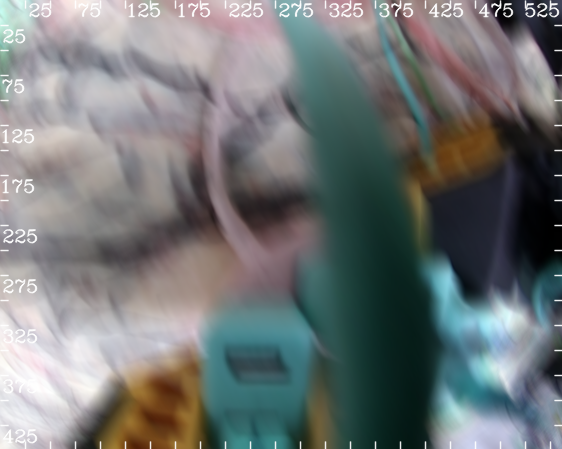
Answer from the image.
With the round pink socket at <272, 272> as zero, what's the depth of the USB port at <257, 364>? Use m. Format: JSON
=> {"answer_m": -0.048}
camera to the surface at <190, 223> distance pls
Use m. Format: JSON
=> {"answer_m": 0.134}
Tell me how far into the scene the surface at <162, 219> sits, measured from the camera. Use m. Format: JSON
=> {"answer_m": 0.132}
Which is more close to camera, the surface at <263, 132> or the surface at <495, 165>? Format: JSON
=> {"answer": "surface at <495, 165>"}
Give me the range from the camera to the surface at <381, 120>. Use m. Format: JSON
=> {"answer_m": 0.141}
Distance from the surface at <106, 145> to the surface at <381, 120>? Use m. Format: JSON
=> {"answer_m": 0.142}
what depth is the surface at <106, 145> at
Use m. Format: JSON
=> {"answer_m": 0.127}
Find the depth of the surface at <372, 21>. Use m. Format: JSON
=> {"answer_m": 0.137}
